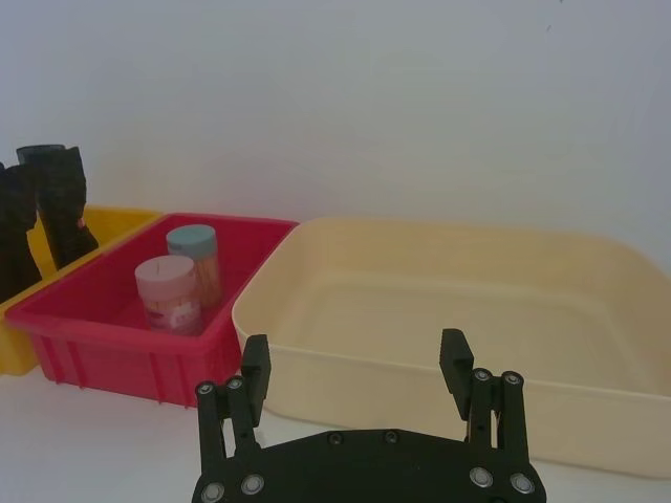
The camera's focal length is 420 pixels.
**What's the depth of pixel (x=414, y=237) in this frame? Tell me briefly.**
Close to 48.7 cm.

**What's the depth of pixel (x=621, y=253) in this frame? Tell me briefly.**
Close to 42.2 cm.

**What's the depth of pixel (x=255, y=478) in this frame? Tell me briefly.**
Close to 10.3 cm.

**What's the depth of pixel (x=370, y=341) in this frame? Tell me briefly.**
Close to 40.5 cm.

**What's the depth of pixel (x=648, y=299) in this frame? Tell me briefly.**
Close to 37.3 cm.

